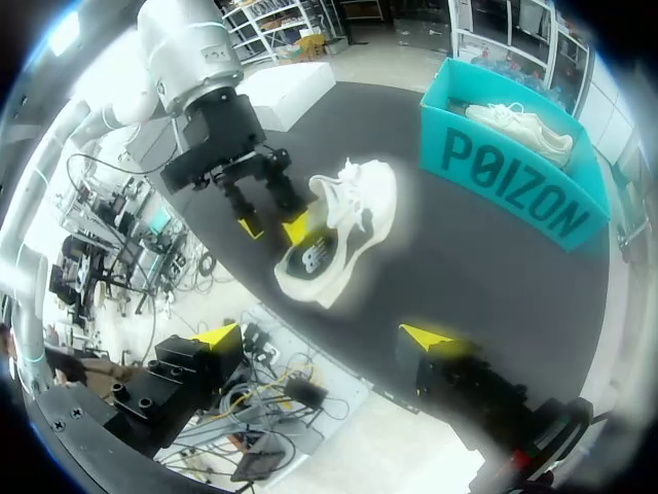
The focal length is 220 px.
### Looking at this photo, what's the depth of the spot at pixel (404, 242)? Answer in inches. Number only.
14.1

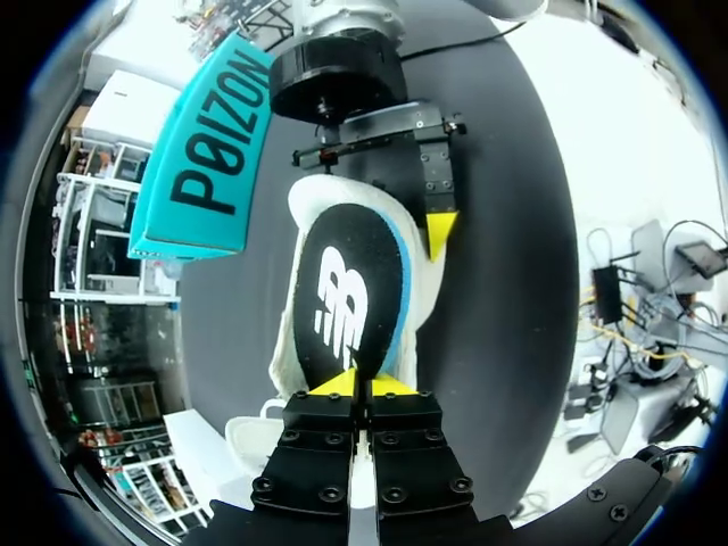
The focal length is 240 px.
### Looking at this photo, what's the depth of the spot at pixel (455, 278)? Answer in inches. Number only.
7.3

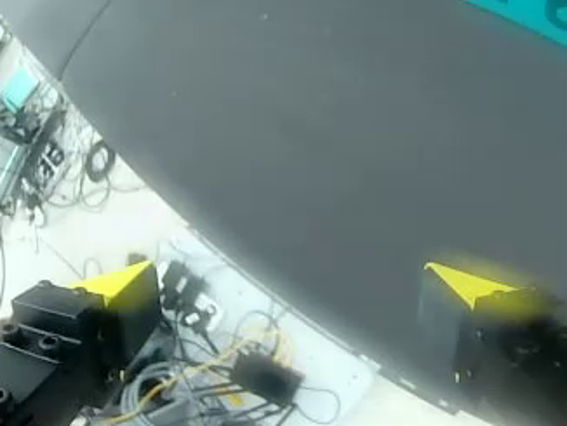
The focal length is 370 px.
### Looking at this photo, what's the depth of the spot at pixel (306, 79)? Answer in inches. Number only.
15.6

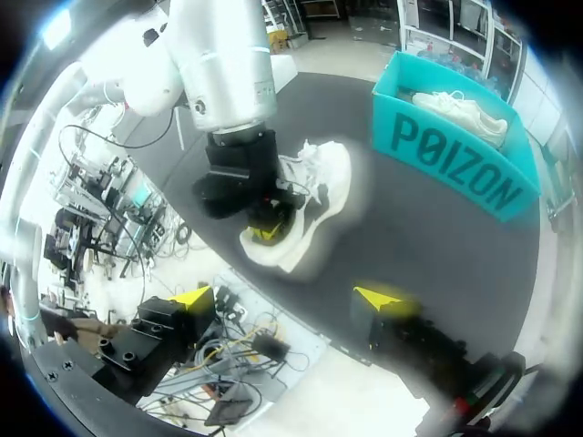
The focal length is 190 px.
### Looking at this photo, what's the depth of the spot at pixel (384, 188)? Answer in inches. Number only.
14.0

